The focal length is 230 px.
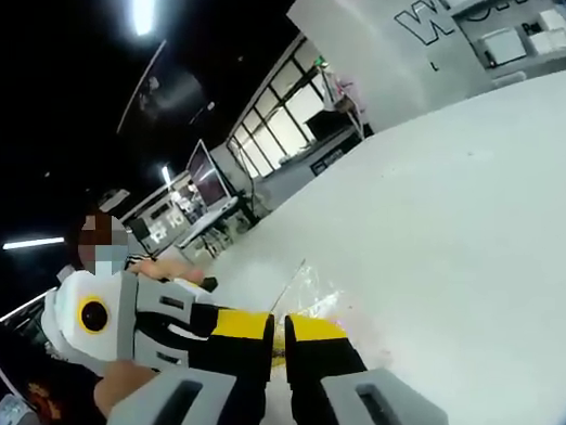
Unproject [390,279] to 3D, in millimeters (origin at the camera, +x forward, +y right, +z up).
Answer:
(228, 120, -74)

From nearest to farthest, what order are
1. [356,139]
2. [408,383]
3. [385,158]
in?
[408,383], [385,158], [356,139]

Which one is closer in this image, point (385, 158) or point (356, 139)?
point (385, 158)

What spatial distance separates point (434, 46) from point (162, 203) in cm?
630.9

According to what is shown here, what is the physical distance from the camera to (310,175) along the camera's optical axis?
7.809 feet

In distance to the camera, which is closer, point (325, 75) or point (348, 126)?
point (325, 75)

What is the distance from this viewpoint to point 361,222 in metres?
0.392

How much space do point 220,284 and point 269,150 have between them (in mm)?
5014

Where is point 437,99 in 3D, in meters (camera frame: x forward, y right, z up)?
(1.904, 1.752, 1.249)

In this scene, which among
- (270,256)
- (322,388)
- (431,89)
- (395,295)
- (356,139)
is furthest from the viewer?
(356,139)

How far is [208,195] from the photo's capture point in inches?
36.04

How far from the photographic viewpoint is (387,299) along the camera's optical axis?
0.673 feet

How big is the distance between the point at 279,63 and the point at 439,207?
13.522 feet

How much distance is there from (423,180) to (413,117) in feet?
7.917

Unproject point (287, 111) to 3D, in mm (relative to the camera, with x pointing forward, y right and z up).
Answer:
(4235, 113, 2010)

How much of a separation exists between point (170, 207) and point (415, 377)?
6117 mm

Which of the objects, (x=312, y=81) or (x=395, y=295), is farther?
(x=312, y=81)

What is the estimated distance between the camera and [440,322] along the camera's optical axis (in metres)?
0.139

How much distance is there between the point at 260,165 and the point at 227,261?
5218 mm

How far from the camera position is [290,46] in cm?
303.9

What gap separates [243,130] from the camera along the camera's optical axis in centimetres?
533.4

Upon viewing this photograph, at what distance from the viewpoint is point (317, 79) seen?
10.868ft

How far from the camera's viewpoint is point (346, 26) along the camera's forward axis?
6.270 ft
